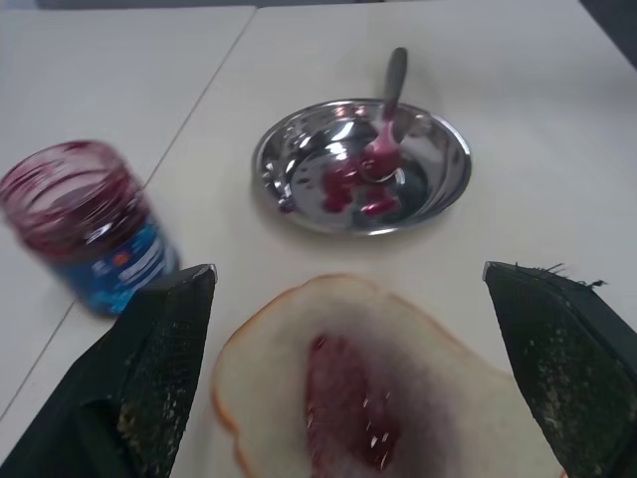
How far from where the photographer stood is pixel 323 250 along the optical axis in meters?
0.23

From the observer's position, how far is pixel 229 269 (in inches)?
8.89

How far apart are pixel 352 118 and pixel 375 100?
0.072ft

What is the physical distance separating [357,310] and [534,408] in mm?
115

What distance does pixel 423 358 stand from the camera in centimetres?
17.4

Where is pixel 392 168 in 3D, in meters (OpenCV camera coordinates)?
(0.051, -0.052, 0.270)

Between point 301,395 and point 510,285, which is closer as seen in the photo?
point 510,285

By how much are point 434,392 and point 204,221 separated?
170mm

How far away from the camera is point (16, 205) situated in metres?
0.16

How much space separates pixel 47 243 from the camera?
0.532ft

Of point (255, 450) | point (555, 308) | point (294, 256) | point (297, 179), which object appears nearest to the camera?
point (555, 308)

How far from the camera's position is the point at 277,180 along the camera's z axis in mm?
258

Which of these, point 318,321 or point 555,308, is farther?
point 318,321

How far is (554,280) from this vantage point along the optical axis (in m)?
0.08

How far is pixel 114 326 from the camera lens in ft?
0.22

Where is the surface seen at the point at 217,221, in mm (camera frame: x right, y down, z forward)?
(-65, -14, 253)

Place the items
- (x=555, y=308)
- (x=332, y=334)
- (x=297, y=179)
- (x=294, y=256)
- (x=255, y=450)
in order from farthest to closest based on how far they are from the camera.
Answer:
(x=297, y=179) > (x=294, y=256) > (x=332, y=334) > (x=255, y=450) > (x=555, y=308)

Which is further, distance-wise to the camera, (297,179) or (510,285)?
(297,179)

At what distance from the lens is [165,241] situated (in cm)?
21.0

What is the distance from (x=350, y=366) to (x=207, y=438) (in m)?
0.07

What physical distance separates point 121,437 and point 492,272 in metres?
0.09

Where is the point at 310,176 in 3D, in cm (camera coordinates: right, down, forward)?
(-0.6, -4.7, 27.6)

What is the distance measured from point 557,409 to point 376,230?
143 mm
